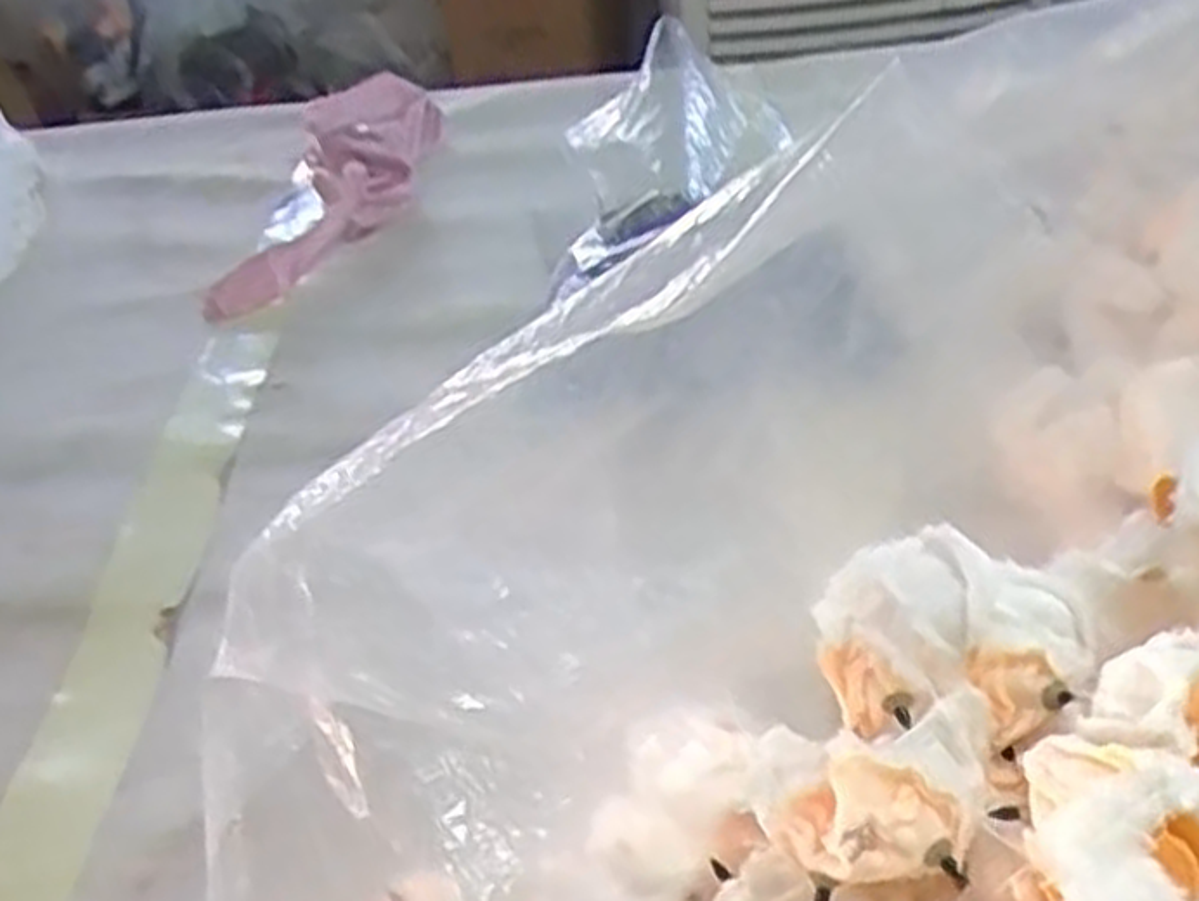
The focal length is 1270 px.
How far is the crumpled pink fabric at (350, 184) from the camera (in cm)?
88.7
